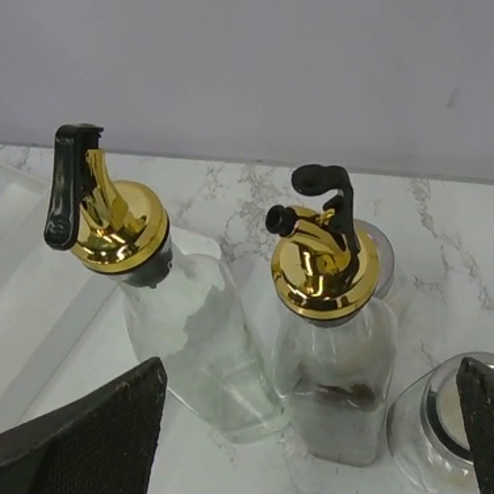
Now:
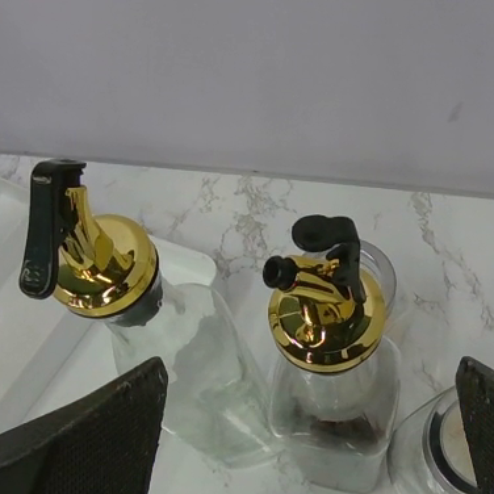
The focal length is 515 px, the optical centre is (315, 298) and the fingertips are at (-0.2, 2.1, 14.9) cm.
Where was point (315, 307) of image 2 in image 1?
[314, 259]
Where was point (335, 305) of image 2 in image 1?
[332, 256]
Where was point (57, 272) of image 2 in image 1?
[77, 228]
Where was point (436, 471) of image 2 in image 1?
[434, 437]
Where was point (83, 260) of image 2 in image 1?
[100, 221]
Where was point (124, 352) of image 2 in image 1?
[135, 313]
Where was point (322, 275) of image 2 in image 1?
[319, 223]
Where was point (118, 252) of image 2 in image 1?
[132, 216]
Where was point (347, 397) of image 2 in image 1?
[345, 352]
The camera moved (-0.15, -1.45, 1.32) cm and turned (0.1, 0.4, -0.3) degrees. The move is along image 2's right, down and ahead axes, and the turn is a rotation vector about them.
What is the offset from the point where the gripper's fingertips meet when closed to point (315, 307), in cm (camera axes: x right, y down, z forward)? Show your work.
Same point in image 1: (314, 259)
Lens distortion: small
With the camera's turn undone = (314, 259) rotated by (-0.1, -0.4, 0.3) degrees = (311, 260)
Parallax in y = 260 − 307 = -47 px
Pixels from centre = 260 − 298 = -38 px
Depth = (focal length × move down − pixels from centre × move ahead) / parallax = (515 × (-1.45) − (-38) × 1.32) / (-47) = (-746.75 − (-50.16)) / (-47) = -696.59 / (-47) = 14.8 cm
Right of the camera = (x − centre x) × depth / focal length = (315 − 315) × 14.8 / 515 = 0.0 cm
Down from the camera = (y − centre y) × depth / focal length = (307 − 298) × 14.8 / 515 = 0.3 cm
Offset = (right, down, depth) − fingertips = (0.0, 0.3, 14.8) − (-0.2, 2.1, 14.9) = (0.2, -1.8, -0.1) cm
Would closing now pinch that exact spot? maybe
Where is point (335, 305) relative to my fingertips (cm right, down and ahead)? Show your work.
Same point in image 1: (332, 256)
Lens distortion: small
With the camera's turn undone = (332, 256) rotated by (-0.1, -0.4, 0.3) degrees = (329, 257)
Parallax in y = 257 − 305 = -48 px
Pixels from centre = 257 − 298 = -41 px
Depth = (focal length × move down − pixels from centre × move ahead) / parallax = (515 × (-1.45) − (-41) × 1.32) / (-48) = (-746.75 − (-54.12)) / (-48) = -692.63 / (-48) = 14.4 cm
Right of the camera = (x − centre x) × depth / focal length = (335 − 315) × 14.4 / 515 = 0.6 cm
Down from the camera = (y − centre y) × depth / focal length = (305 − 298) × 14.4 / 515 = 0.2 cm
Offset = (right, down, depth) − fingertips = (0.6, 0.2, 14.4) − (-0.2, 2.1, 14.9) = (0.8, -1.9, -0.5) cm
Would closing now pinch that exact spot? maybe
